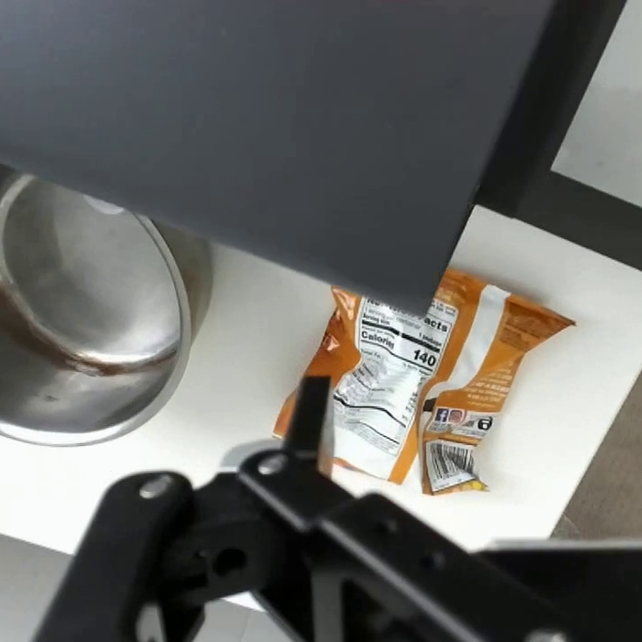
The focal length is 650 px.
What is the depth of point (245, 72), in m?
0.144
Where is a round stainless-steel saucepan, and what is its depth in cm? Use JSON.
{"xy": [16, 374], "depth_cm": 36.6}
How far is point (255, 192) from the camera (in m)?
0.153
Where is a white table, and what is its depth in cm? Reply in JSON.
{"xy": [247, 357], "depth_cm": 39.6}
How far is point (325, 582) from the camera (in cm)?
9.5
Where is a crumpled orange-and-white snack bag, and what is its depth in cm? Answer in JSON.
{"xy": [409, 384], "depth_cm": 34.4}
